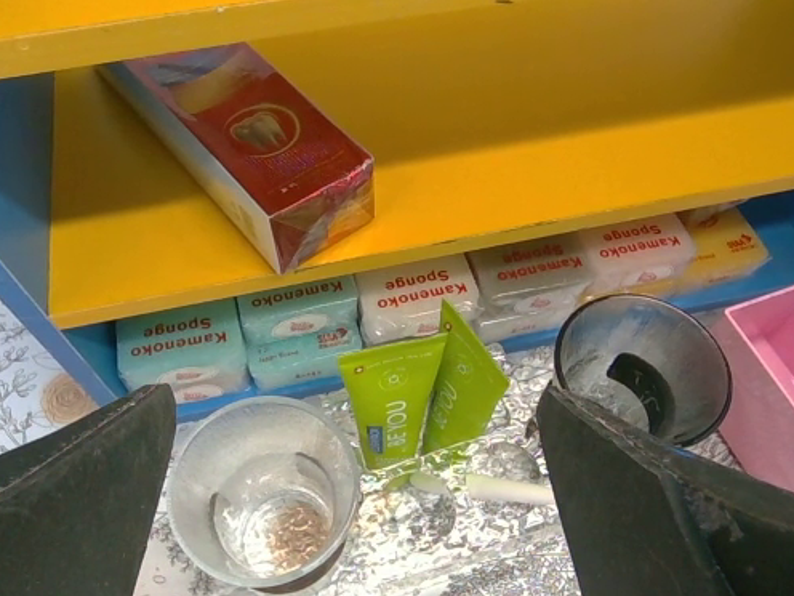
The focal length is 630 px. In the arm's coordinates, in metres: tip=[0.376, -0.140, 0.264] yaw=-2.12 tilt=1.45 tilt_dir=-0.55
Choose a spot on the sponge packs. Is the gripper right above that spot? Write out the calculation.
Sponge packs: at (296, 321)
Spot straight below the gripper: (352, 591)
Error right in the image ≈ -0.035 m
Error up in the image ≈ 0.137 m
Image right, in the arm's axes = (cos(yaw), sin(yaw)) = (cos(-2.12), sin(-2.12)) = (-0.522, -0.853)
Image up, in the arm's axes = (-sin(yaw), cos(yaw)) = (0.853, -0.522)
Move = error right * image right + error up * image up = -0.035 * (-0.522, -0.853) + 0.137 * (0.853, -0.522) = (0.135, -0.042) m
Target = tip + move = (0.376, -0.140) + (0.135, -0.042) = (0.511, -0.182) m
Length of the move = sqrt(0.135^2 + (-0.042)^2) = 0.141 m
Lined up (within 0.02 m)? 0.141 >= 0.02, so no
